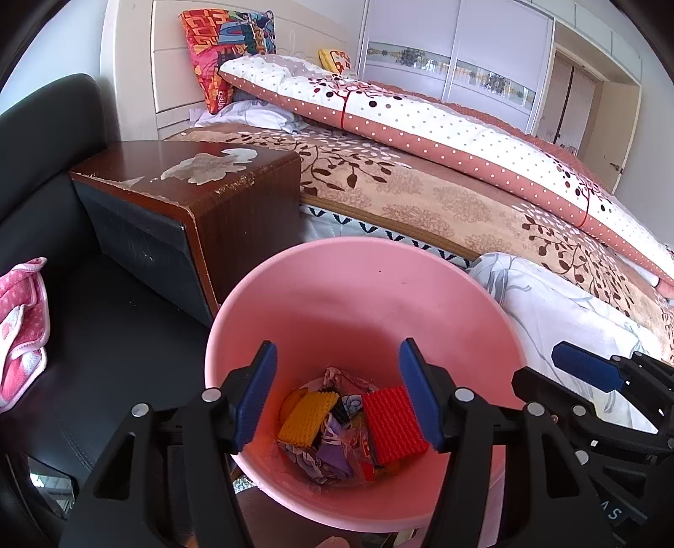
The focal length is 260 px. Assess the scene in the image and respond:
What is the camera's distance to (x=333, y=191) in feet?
1.21

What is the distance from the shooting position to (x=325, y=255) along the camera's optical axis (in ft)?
0.74

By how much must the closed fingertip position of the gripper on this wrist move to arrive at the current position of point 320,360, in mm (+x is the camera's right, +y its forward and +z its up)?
(-22, 197, -73)

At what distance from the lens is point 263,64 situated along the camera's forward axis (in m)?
0.47

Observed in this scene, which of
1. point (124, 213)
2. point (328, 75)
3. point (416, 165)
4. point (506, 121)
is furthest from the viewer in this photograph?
point (506, 121)

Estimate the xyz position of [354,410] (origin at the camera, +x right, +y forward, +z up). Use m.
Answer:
(0.021, 0.302, -0.170)

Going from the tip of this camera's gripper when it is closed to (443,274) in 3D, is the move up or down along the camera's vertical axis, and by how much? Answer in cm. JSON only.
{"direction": "up", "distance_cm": 3.8}

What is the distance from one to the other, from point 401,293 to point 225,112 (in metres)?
0.70

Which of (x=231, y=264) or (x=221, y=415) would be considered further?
(x=231, y=264)

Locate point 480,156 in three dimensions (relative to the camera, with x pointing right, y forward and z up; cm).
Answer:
(29.5, 43.5, 25.1)

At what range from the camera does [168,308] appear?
322 mm

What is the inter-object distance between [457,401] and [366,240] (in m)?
0.18

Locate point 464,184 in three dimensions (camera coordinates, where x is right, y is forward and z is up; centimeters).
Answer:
(24.4, 43.6, 18.1)

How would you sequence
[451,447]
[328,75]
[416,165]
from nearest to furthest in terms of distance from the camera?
[451,447], [416,165], [328,75]

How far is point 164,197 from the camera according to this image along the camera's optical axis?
7.46 inches

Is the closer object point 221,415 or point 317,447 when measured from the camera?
point 221,415

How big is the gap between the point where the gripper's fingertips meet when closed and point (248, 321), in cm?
8.0

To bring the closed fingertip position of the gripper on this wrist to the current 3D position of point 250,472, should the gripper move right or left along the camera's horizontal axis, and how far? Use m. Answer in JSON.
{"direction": "left", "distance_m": 0.040}

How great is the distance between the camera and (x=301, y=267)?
0.22 m

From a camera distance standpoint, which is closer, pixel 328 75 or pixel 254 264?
pixel 254 264

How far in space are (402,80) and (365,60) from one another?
1.342 ft

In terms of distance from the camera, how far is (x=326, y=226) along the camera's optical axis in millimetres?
398

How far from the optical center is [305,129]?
556mm

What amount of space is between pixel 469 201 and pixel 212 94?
0.72 metres

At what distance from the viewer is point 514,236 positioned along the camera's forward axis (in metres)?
0.34

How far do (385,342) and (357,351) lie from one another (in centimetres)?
4.3

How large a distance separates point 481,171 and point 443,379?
1.706 feet
